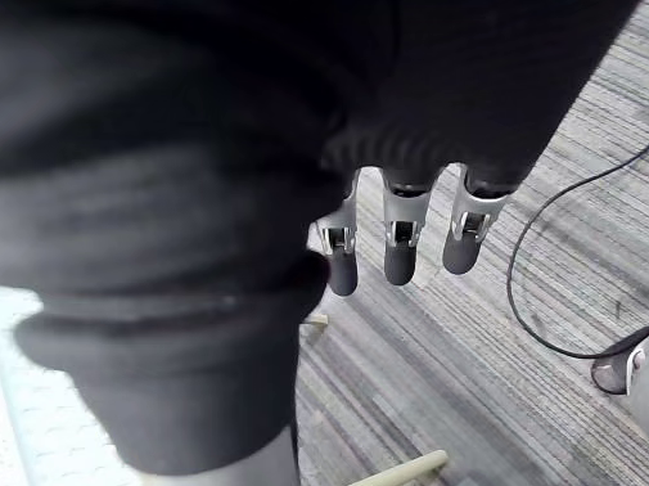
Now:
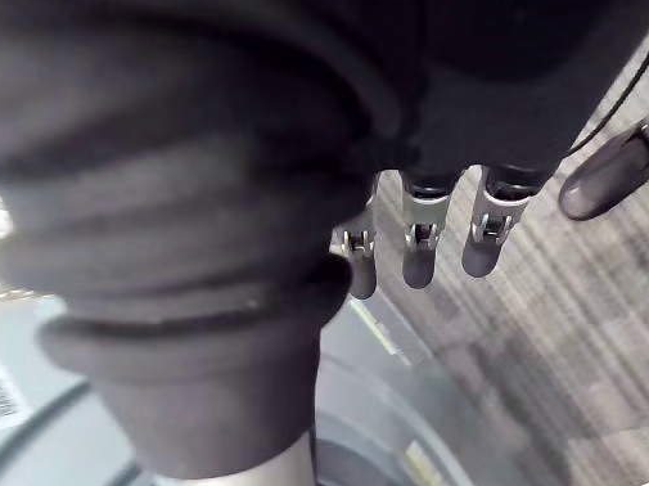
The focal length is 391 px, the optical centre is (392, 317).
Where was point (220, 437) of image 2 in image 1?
on the gripper
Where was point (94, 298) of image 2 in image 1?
on the gripper
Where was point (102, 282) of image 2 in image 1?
on the gripper
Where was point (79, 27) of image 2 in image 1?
on the gripper
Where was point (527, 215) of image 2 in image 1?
out of view
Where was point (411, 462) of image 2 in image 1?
out of view
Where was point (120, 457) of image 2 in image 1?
out of view
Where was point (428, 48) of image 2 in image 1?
on the gripper
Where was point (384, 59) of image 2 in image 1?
on the gripper
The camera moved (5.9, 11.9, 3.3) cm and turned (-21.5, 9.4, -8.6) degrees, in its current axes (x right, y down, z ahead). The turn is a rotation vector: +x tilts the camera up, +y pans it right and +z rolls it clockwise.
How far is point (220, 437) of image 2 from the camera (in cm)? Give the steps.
Same point in image 1: it moves with the camera, so can't triangulate
Depth ≈ 5.9 cm
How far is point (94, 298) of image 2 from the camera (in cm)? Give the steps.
Same point in image 1: it moves with the camera, so can't triangulate
Depth ≈ 4.8 cm
